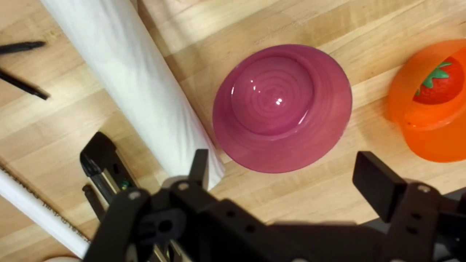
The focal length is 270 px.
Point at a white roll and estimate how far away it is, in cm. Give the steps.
Pixel: (138, 86)
Edges: (115, 102), (167, 64)
Size in the image = √((167 − 115)² + (102 − 64)²) = 64 px
Physical size ≈ 5.2 cm
Depth = focal length × physical size / size in the image = 270 × 5.2 / 64 = 21.9 cm
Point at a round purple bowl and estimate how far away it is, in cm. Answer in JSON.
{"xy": [280, 107], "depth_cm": 26.7}
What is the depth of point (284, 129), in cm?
27.8
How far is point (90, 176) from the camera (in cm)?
24.8
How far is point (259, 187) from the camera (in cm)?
32.2
